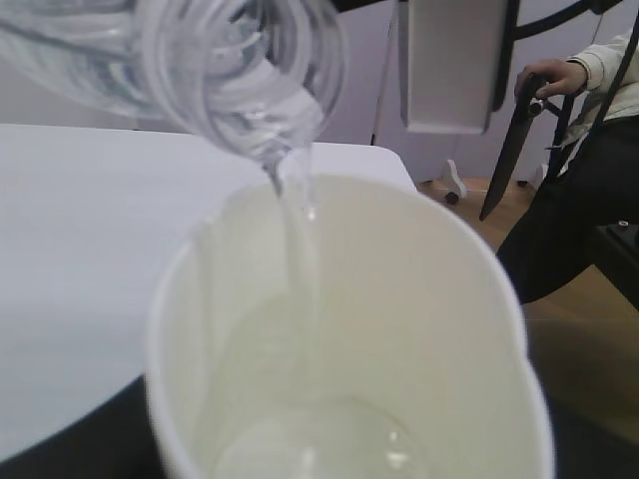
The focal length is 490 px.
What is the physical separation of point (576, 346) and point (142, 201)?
115.1 centimetres

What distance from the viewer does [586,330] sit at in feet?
4.067

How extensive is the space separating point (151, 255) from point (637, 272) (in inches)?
11.20

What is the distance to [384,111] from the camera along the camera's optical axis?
1.527 m

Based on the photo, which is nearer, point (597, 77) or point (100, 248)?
point (100, 248)

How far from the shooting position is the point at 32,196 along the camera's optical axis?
36.1cm

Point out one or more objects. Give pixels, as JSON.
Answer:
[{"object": "cup", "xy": [429, 329]}, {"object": "white panel", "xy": [449, 60]}, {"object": "seated person", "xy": [589, 150]}]

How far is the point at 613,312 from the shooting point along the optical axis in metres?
1.311

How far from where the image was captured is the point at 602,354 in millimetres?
1172

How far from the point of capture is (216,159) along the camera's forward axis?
1.463 feet

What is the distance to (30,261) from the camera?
29.7cm

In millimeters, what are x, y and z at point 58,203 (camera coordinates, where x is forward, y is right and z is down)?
(357, -188, -15)

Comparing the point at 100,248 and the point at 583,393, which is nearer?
the point at 100,248

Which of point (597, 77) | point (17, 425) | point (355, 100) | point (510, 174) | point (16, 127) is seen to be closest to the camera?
point (17, 425)

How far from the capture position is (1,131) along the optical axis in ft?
1.469

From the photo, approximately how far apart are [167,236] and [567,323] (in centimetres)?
120.2

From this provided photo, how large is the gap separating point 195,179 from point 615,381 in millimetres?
1101

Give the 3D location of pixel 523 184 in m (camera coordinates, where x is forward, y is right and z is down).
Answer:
(1.802, 0.745, -0.143)
